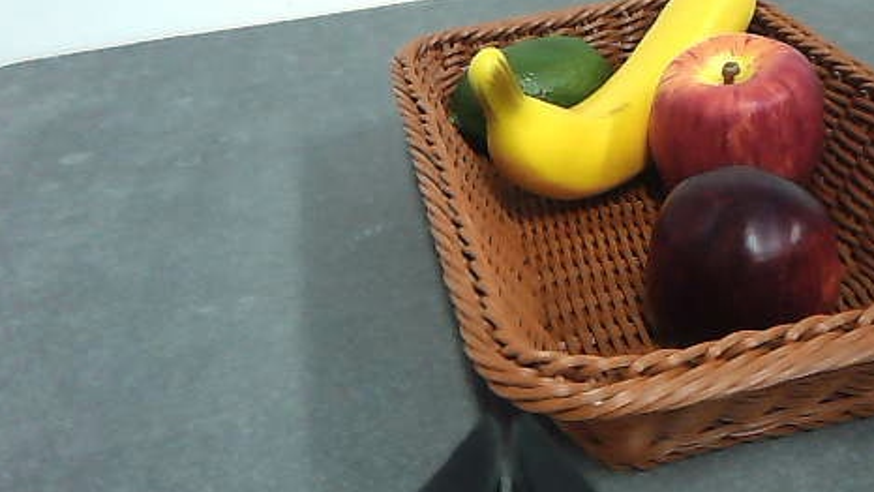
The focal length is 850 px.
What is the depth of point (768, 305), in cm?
26.4
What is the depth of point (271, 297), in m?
0.368
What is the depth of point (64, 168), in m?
0.500
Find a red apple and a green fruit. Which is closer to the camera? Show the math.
Red apple: at (736, 106), depth ≈ 32.3 cm
Green fruit: at (542, 72), depth ≈ 40.6 cm
Depths: 32.3 < 40.6
Closer to the camera: red apple
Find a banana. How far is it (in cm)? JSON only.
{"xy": [614, 98], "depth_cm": 38.2}
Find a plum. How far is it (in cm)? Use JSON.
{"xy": [743, 254], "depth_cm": 26.1}
